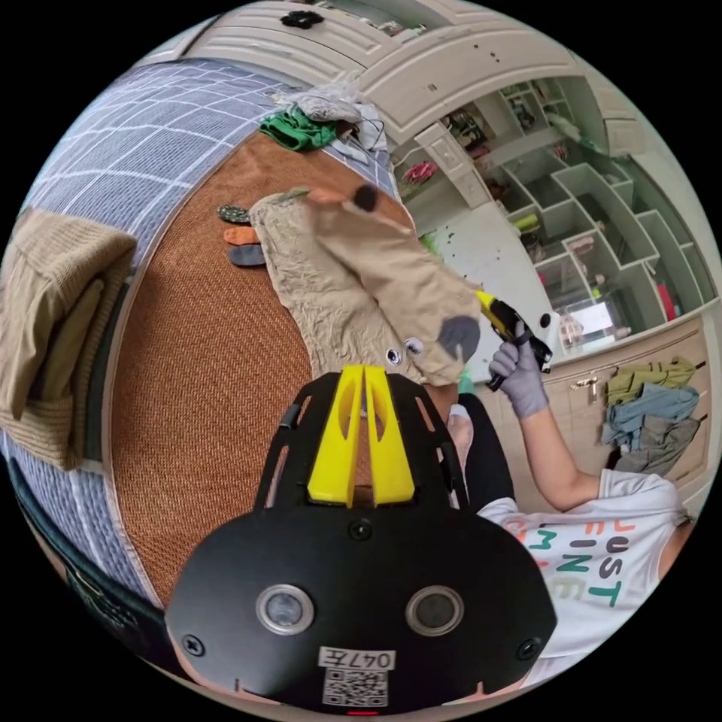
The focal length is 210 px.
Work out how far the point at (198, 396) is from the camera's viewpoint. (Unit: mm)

328

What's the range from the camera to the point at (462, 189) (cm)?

221

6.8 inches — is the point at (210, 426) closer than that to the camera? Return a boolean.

false

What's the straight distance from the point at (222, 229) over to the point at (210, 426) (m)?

0.50

